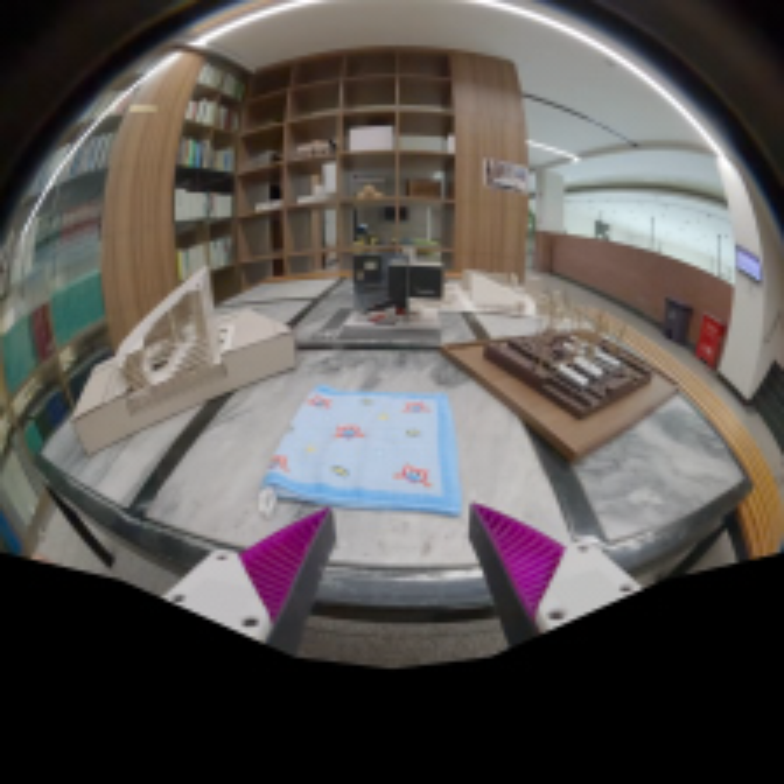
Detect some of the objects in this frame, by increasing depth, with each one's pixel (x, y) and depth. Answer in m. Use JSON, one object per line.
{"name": "light blue towel", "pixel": [341, 449], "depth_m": 0.424}
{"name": "brown wooden board", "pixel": [575, 439], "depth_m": 0.427}
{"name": "white architectural model", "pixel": [183, 355], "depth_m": 0.484}
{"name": "dark brown architectural model", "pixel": [582, 372], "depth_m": 0.551}
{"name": "white architectural model", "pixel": [477, 288], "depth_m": 1.214}
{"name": "white box", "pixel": [365, 138], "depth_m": 2.167}

